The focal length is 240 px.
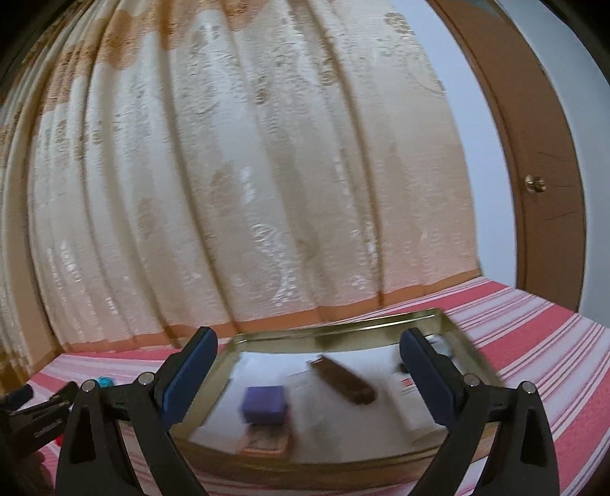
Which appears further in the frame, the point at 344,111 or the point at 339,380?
the point at 344,111

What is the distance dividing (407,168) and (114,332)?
689mm

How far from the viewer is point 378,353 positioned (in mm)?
281

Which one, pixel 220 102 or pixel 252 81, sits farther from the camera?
pixel 252 81

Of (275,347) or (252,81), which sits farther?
(252,81)

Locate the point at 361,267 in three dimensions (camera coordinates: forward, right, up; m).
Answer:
(0.400, 0.093, -0.007)

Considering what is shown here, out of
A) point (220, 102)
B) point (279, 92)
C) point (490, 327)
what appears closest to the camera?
point (490, 327)

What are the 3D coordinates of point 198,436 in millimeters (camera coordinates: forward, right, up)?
(176, -115, -183)

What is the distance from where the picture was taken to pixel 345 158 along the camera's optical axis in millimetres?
354

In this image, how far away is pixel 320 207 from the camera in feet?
1.242

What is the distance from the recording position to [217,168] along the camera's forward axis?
34.4 centimetres

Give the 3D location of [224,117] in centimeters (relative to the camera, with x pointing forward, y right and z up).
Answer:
(31.4, -13.6, 23.9)

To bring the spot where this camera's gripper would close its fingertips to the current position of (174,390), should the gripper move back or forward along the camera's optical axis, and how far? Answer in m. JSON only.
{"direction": "back", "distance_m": 0.068}

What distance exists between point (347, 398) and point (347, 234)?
0.255 meters

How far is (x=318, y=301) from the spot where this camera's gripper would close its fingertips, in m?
0.291

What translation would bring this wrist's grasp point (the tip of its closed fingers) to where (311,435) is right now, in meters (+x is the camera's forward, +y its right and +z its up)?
(0.045, 0.002, -0.123)

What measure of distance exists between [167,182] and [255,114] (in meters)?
0.185

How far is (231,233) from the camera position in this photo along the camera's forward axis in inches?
14.68

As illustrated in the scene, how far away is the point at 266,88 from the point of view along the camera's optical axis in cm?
35.5

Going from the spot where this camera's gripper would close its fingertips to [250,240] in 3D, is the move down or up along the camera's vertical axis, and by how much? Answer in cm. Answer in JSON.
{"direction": "up", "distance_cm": 7.3}

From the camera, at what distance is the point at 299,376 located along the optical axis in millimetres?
270

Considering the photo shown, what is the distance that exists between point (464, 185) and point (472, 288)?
21.0 centimetres

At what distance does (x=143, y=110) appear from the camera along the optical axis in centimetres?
28.2

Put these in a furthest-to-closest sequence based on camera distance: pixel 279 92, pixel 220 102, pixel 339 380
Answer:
pixel 279 92 > pixel 220 102 > pixel 339 380

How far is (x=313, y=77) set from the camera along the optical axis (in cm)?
30.5

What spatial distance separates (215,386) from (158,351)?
0.244 m

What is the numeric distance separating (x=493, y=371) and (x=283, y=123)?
449mm
